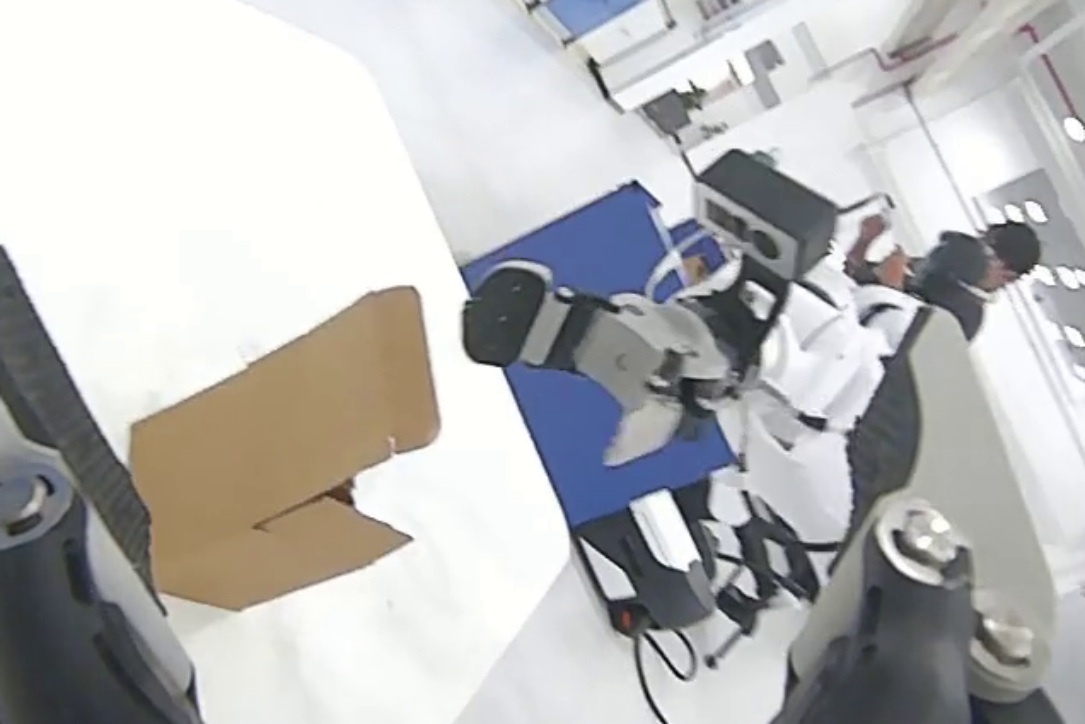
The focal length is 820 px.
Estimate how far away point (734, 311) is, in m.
0.461
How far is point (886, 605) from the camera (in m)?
0.077
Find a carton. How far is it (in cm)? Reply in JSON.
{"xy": [285, 446], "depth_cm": 35.4}
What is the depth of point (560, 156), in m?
5.329
